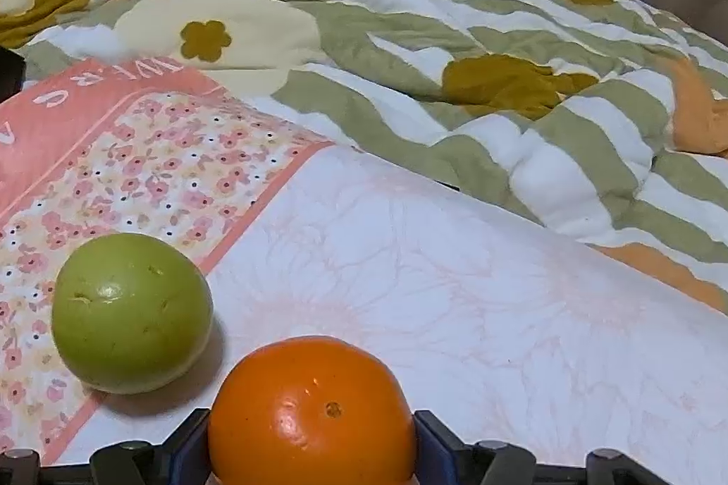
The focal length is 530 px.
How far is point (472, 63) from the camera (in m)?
0.582
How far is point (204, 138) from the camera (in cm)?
25.5
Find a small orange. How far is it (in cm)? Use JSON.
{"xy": [311, 429], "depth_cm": 11.7}
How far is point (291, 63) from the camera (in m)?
0.593
